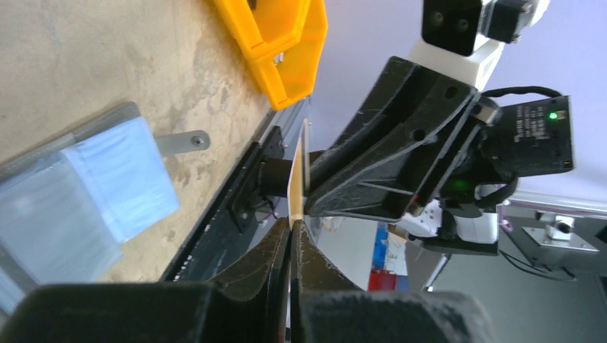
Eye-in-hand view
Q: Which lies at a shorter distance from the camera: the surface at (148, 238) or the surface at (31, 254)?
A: The surface at (31, 254), by the look of it.
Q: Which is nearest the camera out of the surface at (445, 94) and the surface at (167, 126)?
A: Going with the surface at (445, 94).
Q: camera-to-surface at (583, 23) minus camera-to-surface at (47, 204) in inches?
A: The surface at (583, 23) is farther by 11.1 in.
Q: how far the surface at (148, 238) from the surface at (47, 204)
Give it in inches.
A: Roughly 4.6 in.
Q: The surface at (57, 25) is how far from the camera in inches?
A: Its depth is about 7.7 in.
